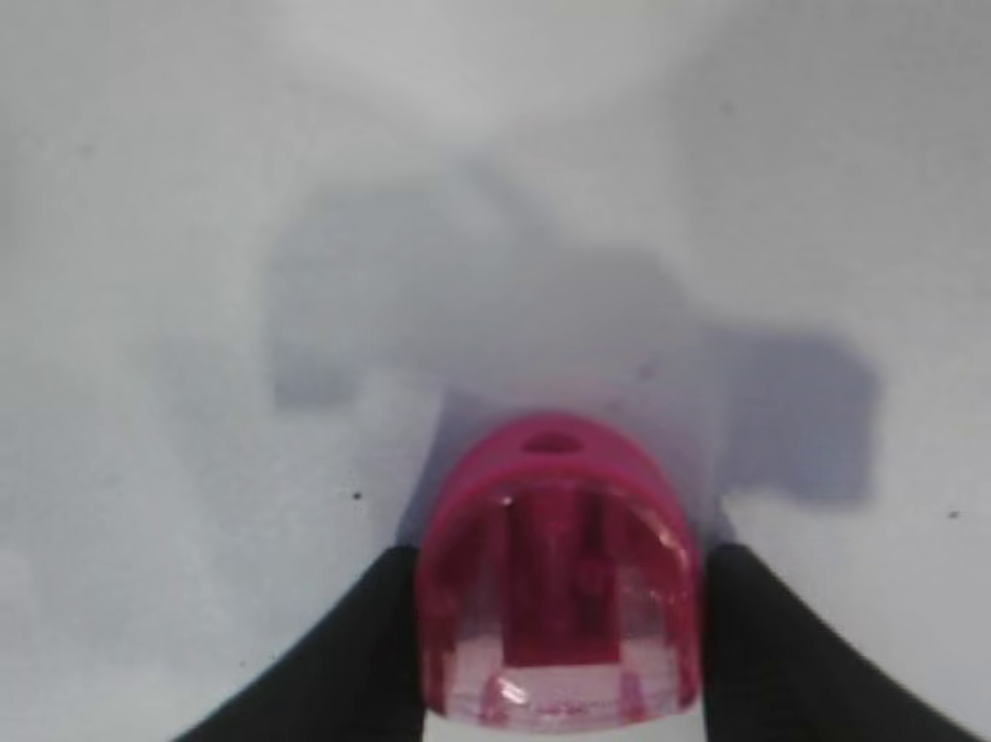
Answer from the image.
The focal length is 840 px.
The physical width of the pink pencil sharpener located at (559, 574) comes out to 0.03 metres.
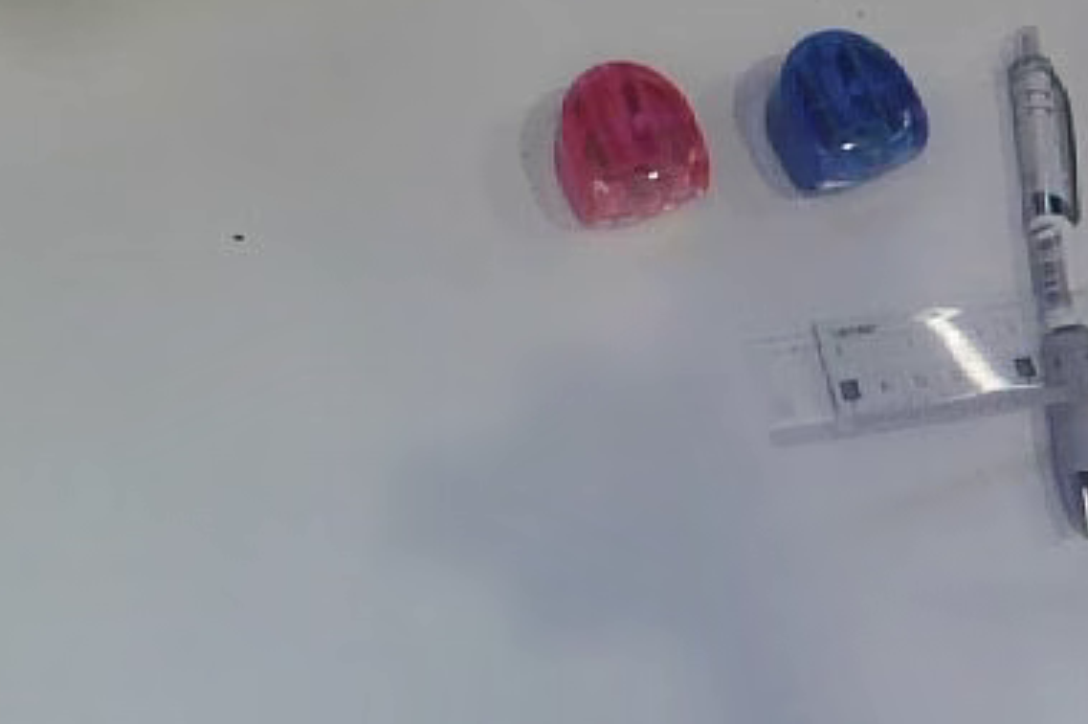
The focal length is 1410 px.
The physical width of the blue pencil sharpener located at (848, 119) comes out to 0.04 metres.
